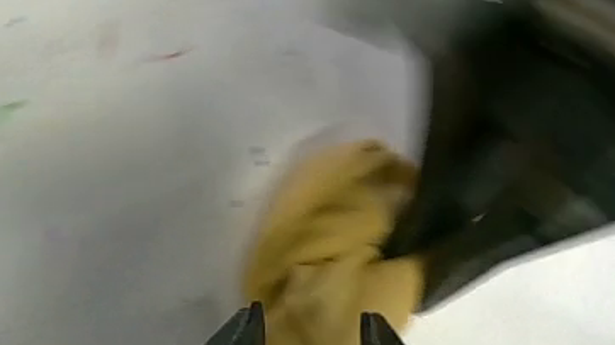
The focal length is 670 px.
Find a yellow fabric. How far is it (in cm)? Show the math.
Location: (318, 274)
Opposite edges: (263, 217), (411, 310)
Span in pixels = sqrt((411 - 263)^2 + (310 - 217)^2) = 175 px
True span ≈ 5.1 cm
Depth = focal length * true span / span in pixels = 670 * 5.1 / 175 = 19.5 cm
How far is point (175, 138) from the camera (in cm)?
17.9
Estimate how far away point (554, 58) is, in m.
0.113
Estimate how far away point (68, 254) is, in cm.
16.1
